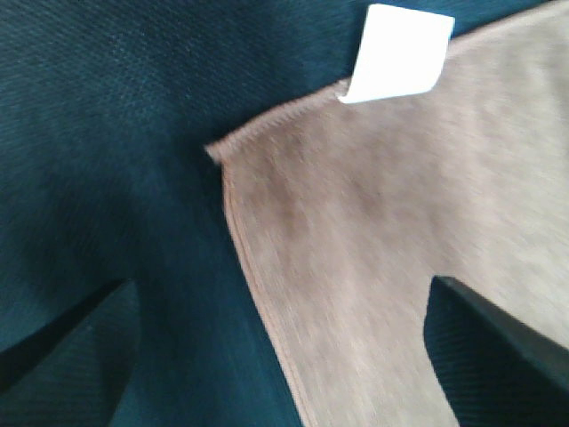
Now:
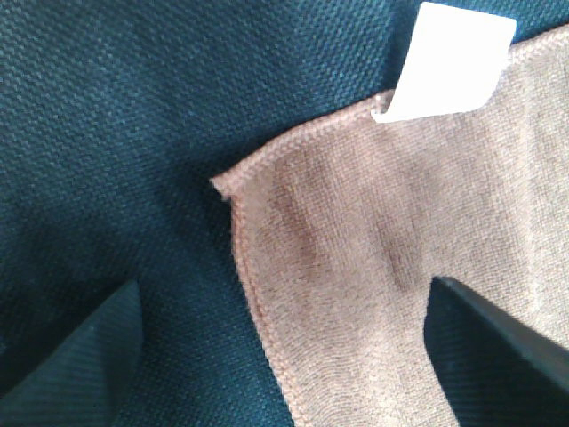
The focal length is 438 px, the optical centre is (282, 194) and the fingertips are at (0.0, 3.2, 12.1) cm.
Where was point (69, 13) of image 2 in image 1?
[89, 15]
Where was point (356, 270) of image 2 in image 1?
[328, 228]
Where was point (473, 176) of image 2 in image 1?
[426, 149]
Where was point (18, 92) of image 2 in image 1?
[47, 80]
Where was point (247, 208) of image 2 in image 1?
[236, 174]
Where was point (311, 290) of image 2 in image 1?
[291, 245]
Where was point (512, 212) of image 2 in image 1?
[459, 179]
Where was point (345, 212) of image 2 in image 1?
[318, 179]
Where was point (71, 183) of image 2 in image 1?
[90, 154]
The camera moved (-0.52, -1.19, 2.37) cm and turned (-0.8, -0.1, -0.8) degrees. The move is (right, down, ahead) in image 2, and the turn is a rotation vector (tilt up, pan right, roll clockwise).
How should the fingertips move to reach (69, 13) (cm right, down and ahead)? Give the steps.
Match in image 1: (89, 15)
Lens distortion: small
Without the rotation = (89, 15) rotated by (0.8, 0.1, 0.8) degrees = (91, 5)
Shift in x = 91 - 69 = 22 px
Pixels from centre = 91 - 282 = -191 px
Depth = (focal length * move right - pixels from centre * move ahead) / shift = (438 * (-0.52) - (-191) * 2.37) / 22 = (-227.76 - (-452.67)) / 22 = 224.91 / 22 = 10.2 cm
Right of the camera = (x - centre x) * depth / focal length = (69 - 282) * 10.2 / 438 = -5.0 cm
Down from the camera = (y - centre y) * depth / focal length = (13 - 194) * 10.2 / 438 = -4.2 cm
From the fingertips = (right, down, depth) - fingertips = (-5.0, -4.2, 10.2) - (0.0, 3.2, 12.1) = (-5.0, -7.4, -1.9) cm
Would the fingertips close on that exact spot? no
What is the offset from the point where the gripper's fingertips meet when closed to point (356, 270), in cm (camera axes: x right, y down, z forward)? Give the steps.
Match in image 1: (328, 228)
Lens distortion: small
Without the rotation = (328, 228) rotated by (0.8, 0.1, 0.8) degrees = (328, 223)
Shift in y = 223 - 270 = -47 px
Pixels from centre = 223 - 194 = 29 px
Depth = (focal length * move down - pixels from centre * move ahead) / shift = (438 * (-1.19) - 29 * 2.37) / (-47) = (-521.22 - 68.73) / (-47) = -589.95 / (-47) = 12.6 cm
Right of the camera = (x - centre x) * depth / focal length = (356 - 282) * 12.6 / 438 = 2.1 cm
Down from the camera = (y - centre y) * depth / focal length = (270 - 194) * 12.6 / 438 = 2.2 cm
From the fingertips = (right, down, depth) - fingertips = (2.1, 2.2, 12.6) - (0.0, 3.2, 12.1) = (2.1, -1.0, 0.5) cm
Would the fingertips close on that exact spot? maybe
